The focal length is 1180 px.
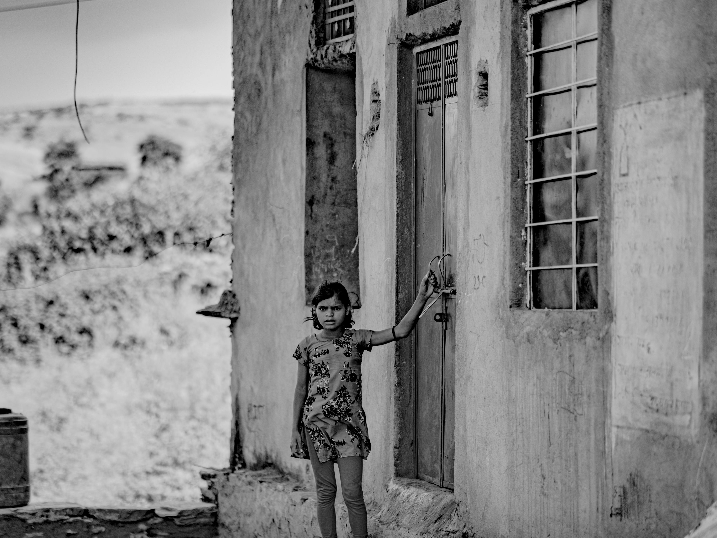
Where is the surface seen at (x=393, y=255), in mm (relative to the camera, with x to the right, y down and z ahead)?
(201, -79, 6708)

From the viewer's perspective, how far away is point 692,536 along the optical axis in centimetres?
393

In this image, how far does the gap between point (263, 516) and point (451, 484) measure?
89.7 inches

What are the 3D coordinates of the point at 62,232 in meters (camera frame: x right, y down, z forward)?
(-6.12, -0.75, 24.69)

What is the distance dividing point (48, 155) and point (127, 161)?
2.05m

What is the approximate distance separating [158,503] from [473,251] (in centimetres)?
446

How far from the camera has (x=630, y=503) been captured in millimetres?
4629

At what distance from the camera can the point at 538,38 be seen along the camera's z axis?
5.55m

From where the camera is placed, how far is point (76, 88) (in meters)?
8.84

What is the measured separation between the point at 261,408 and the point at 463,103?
3443 millimetres

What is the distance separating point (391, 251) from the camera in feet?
22.1

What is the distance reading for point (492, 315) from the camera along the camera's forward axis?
5.71m

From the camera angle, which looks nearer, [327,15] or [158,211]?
[327,15]

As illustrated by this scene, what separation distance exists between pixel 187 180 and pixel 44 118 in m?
8.15

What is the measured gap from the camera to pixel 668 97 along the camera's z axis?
4.45 metres

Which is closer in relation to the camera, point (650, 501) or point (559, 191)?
point (650, 501)

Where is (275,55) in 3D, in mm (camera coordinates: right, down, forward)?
(-594, -1526, 8536)

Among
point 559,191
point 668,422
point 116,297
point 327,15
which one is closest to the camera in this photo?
point 668,422

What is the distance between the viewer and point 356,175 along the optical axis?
7989 millimetres

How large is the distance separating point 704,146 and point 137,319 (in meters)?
17.7

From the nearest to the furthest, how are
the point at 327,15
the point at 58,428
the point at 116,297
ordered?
the point at 327,15 < the point at 58,428 < the point at 116,297

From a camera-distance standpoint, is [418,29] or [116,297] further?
[116,297]

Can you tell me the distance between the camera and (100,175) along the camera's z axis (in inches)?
1065
